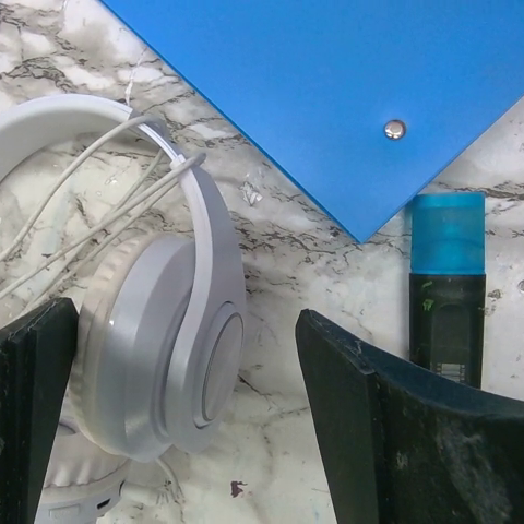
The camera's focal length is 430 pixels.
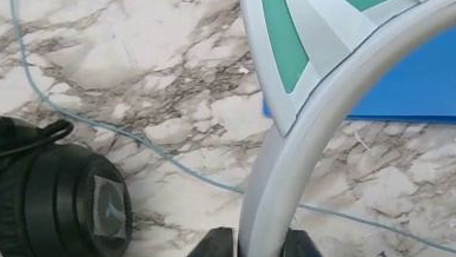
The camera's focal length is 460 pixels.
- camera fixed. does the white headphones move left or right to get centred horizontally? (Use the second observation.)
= left
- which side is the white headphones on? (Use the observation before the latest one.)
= left
